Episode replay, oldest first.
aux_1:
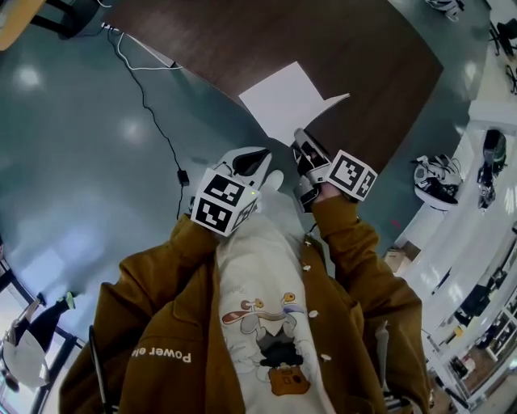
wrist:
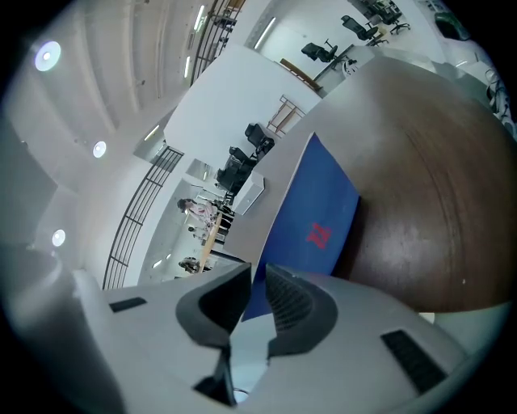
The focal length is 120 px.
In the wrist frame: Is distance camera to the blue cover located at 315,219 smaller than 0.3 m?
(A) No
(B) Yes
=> (B)
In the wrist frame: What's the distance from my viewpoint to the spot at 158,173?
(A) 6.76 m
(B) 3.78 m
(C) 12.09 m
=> (B)
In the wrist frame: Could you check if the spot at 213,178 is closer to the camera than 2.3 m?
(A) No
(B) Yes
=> (A)
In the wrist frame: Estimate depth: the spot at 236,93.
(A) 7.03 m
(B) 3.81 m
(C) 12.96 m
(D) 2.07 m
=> (D)
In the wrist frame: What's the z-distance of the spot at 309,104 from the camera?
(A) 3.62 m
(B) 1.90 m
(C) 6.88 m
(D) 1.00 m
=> (B)
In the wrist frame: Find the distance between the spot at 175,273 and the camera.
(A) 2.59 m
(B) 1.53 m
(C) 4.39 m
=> (C)
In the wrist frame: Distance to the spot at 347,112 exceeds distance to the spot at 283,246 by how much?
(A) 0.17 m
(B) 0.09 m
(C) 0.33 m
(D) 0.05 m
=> (A)
